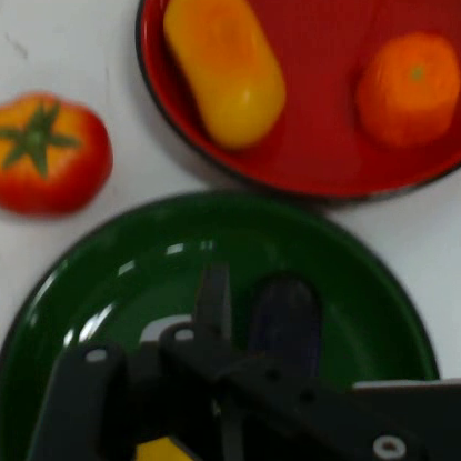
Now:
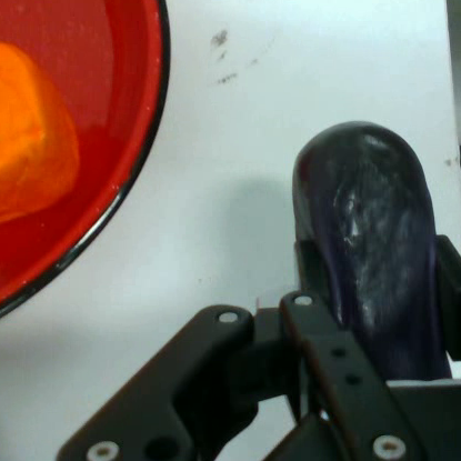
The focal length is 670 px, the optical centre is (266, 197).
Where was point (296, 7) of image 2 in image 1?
out of view
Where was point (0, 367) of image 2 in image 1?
[389, 230]
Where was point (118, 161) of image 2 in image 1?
out of view
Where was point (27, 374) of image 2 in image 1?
[404, 238]
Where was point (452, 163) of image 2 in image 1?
out of view
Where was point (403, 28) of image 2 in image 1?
out of view
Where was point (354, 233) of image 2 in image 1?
out of view
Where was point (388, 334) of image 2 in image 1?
out of view
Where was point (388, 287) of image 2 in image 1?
out of view
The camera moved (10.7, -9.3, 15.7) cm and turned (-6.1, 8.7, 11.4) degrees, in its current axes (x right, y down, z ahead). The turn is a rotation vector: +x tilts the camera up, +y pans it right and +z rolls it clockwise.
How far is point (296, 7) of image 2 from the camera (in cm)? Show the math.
Match in image 1: out of view, so can't triangulate
Depth by eye: about 30.9 cm
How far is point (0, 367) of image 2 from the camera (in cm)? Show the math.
Match in image 1: (389, 230)
Lens distortion: small
Without the rotation = (389, 230) rotated by (6.1, -8.7, -11.4) degrees = (284, 144)
Disparity in x = 284 - 0 = 284 px
Pixels from centre = 284 - 266 = 18 px
Depth = (focal length * move right - pixels from centre * move ahead) / disparity = (670 * 10.7 - 18 * 15.7) / 284 = (7169 - 282.6) / 284 = 6886.4 / 284 = 24.2 cm
